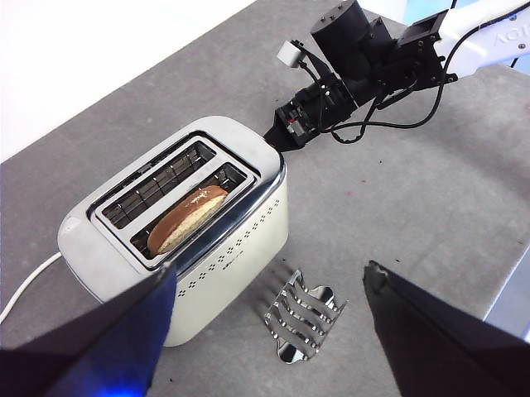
Suppose you drive the end effector forward by 41 cm. Would you still come up short of the toaster at pixel (103, 233)? Format: JSON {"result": false}
Work out how far the gripper fingertips are from the bread at pixel (180, 221). Answer in centimeters. Round it. Format: JSON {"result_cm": 28}
How far do the fingertips need to slide left or right to match up with the toaster at pixel (103, 233)? Answer in centimeters. Round it. Format: JSON Count left as positive. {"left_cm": 17}
